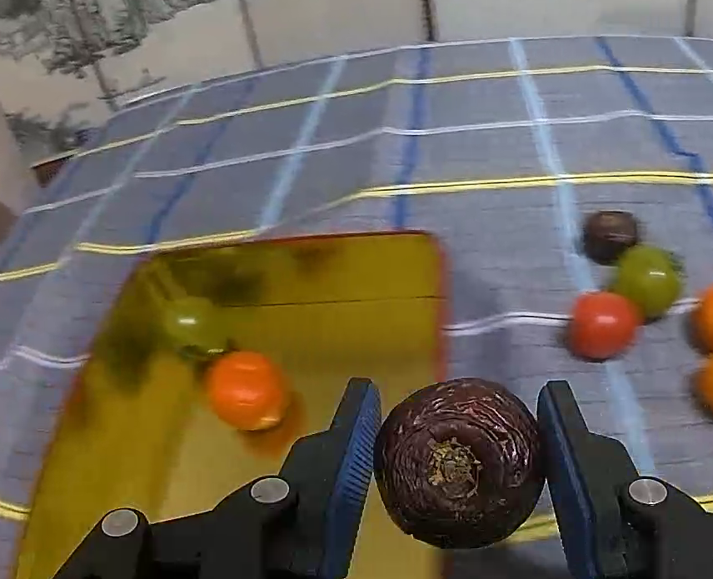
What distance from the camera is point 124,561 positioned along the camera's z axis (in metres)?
0.064

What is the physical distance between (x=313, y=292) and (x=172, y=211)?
7.60 inches

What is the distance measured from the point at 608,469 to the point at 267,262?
22.1cm

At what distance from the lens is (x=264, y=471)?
0.228 meters

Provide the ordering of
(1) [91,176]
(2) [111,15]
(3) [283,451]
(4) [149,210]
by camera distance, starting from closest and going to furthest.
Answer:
(3) [283,451] < (4) [149,210] < (1) [91,176] < (2) [111,15]

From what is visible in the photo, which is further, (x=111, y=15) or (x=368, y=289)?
(x=111, y=15)

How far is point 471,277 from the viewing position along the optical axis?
11.05 inches

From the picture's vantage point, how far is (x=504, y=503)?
0.310 feet

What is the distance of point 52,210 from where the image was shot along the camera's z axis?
483 mm

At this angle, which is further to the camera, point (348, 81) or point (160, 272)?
point (348, 81)

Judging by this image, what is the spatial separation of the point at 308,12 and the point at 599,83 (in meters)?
0.755

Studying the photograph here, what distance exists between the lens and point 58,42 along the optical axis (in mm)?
1169

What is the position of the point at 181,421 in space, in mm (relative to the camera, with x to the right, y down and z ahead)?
(-96, 70, 258)

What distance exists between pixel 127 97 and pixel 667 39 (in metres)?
1.332

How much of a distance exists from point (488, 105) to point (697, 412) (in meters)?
0.327

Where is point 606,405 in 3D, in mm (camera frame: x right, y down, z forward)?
(110, 54, 206)

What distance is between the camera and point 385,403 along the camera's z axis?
0.239 m

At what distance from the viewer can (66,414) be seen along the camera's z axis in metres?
0.215

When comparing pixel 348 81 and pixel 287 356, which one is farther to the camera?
pixel 348 81

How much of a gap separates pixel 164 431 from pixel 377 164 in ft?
0.800

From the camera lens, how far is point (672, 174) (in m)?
0.293

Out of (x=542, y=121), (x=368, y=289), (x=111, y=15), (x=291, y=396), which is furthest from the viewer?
(x=111, y=15)

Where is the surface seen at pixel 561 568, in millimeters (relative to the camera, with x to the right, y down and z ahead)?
(72, 108, 163)
